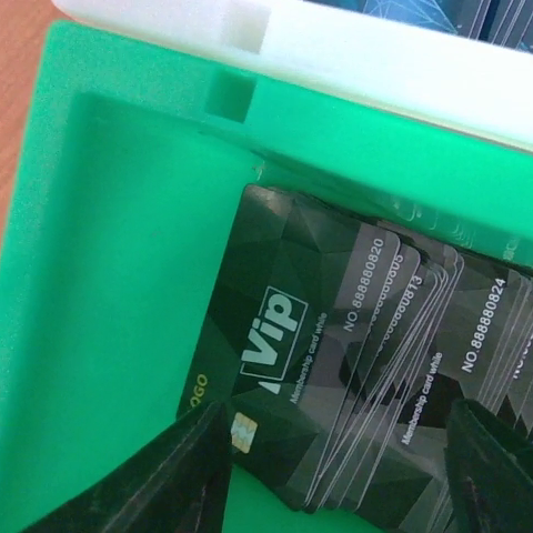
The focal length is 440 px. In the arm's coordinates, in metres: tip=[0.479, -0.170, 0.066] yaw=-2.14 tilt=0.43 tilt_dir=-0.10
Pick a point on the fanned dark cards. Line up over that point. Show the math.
Fanned dark cards: at (345, 333)
Spot straight below the gripper: (360, 380)
Error right in the picture ≈ -0.005 m
Error up in the picture ≈ 0.015 m
Picture right, in the arm's axes = (cos(yaw), sin(yaw)) = (cos(-2.14), sin(-2.14)) = (-0.539, -0.842)
Picture up, in the arm's axes = (-sin(yaw), cos(yaw)) = (0.842, -0.539)
Move = error right · picture right + error up · picture up = -0.005 · (-0.539, -0.842) + 0.015 · (0.842, -0.539) = (0.015, -0.004) m
Target = tip + move = (0.479, -0.170) + (0.015, -0.004) = (0.494, -0.174) m
Distance to move = √(0.015² + (-0.004)²) = 0.016 m
Lined up before the move (within 0.02 m)? 0.016 < 0.02, so yes
